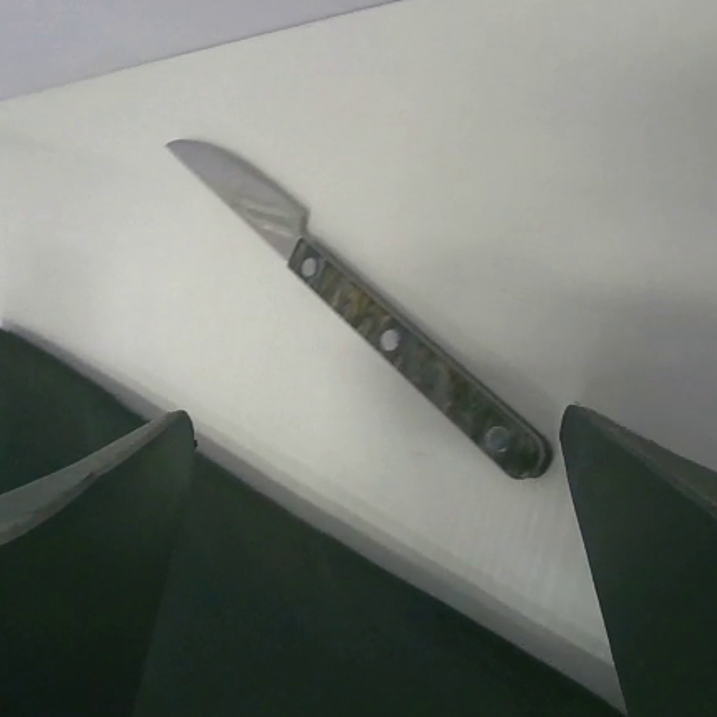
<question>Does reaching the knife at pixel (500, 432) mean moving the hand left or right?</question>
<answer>right</answer>
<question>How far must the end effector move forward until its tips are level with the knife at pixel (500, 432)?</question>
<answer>0.3 inches</answer>
